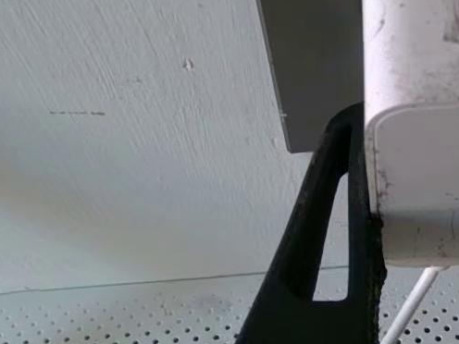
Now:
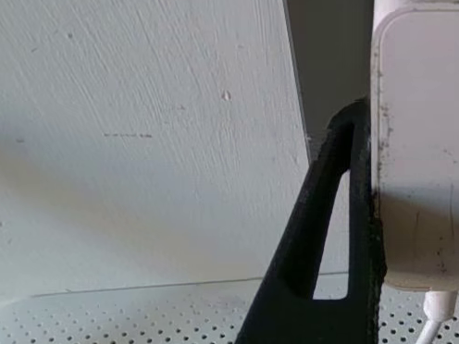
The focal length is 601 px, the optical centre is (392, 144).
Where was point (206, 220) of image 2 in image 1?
[175, 210]
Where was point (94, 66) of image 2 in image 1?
[29, 29]
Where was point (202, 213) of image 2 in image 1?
[169, 202]
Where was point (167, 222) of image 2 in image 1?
[130, 212]
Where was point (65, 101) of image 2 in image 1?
out of view
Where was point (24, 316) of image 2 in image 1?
out of view
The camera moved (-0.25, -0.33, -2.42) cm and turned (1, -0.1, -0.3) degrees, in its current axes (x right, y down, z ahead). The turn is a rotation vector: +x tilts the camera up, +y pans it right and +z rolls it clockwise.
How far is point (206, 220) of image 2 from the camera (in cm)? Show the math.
In image 1: (175, 210)
Lens distortion: small
Corrected for the turn = (175, 210) rotated by (-1, 0.1, 0.3) degrees = (175, 219)
Shift in x = 175 - 206 = -31 px
Pixels from centre = 175 - 392 = -217 px
Depth = (focal length × move right - pixels from centre × move ahead) / shift = (601 × (-0.25) - (-217) × (-2.42)) / (-31) = (-150.25 - 525.14) / (-31) = -675.39 / (-31) = 21.8 cm
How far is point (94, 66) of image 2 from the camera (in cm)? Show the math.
In image 1: (29, 29)
Lens distortion: small
Corrected for the turn = (29, 29) rotated by (-1, 0.1, 0.3) degrees = (32, 38)
Shift in x = 32 - 94 = -62 px
Pixels from centre = 32 - 392 = -360 px
Depth = (focal length × move right - pixels from centre × move ahead) / shift = (601 × (-0.25) - (-360) × (-2.42)) / (-62) = (-150.25 - 871.2) / (-62) = -1021.45 / (-62) = 16.5 cm
